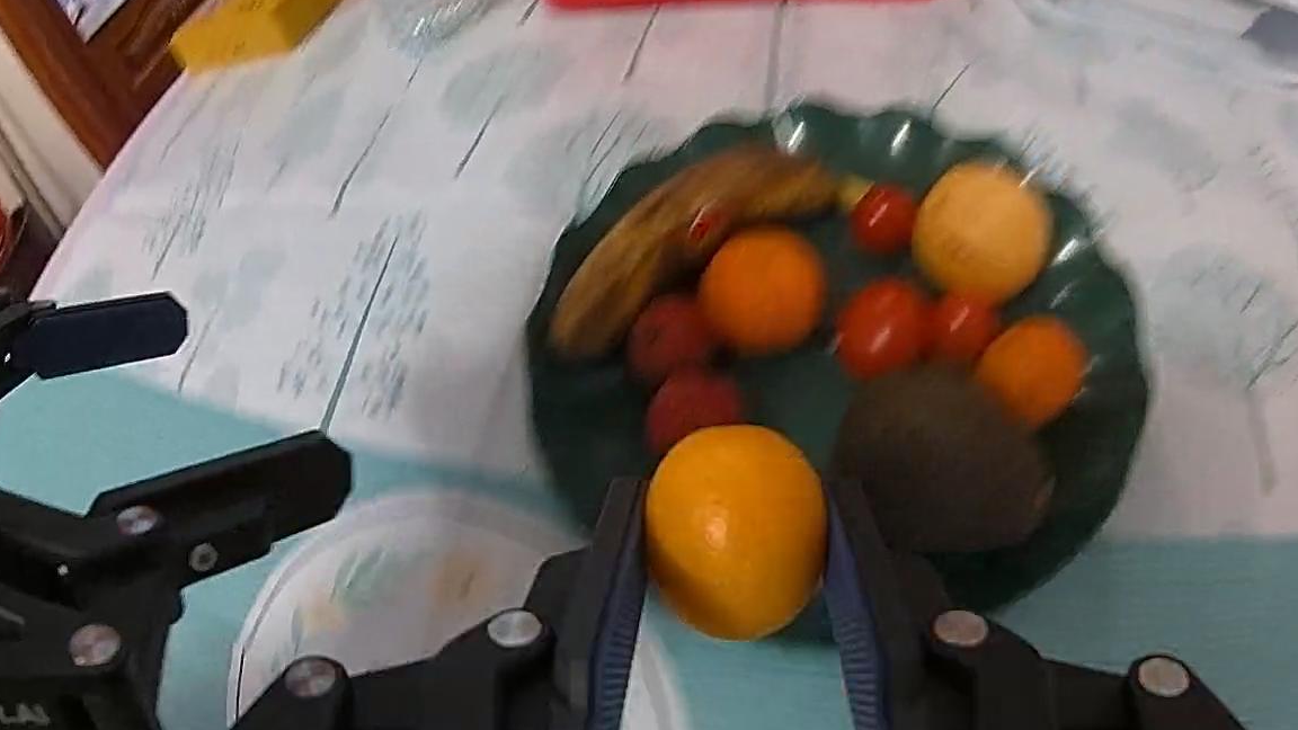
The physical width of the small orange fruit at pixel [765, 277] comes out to 4.7cm.
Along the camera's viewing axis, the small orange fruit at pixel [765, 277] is 24.7cm out.
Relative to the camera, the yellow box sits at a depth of 45.5cm.
